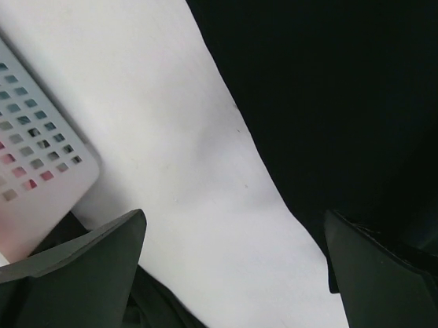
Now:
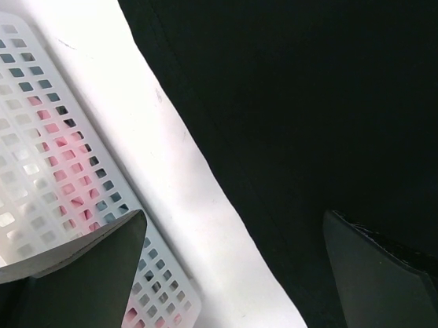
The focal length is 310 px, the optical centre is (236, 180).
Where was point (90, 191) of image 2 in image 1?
out of view
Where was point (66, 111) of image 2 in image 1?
out of view
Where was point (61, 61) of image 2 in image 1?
out of view
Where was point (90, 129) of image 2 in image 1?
out of view
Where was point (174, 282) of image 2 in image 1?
[60, 135]
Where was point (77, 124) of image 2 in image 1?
out of view
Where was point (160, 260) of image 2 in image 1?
[41, 112]
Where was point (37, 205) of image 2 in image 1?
out of view
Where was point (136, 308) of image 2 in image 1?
[4, 143]
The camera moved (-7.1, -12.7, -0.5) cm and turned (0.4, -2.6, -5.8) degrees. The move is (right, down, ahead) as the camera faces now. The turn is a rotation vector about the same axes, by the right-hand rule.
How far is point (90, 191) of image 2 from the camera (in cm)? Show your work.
Same point in image 1: out of view, so can't triangulate
Depth by eye ≈ 21.6 cm
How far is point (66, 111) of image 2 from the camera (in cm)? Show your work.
Same point in image 1: out of view, so can't triangulate
Depth by eye ≈ 22.0 cm
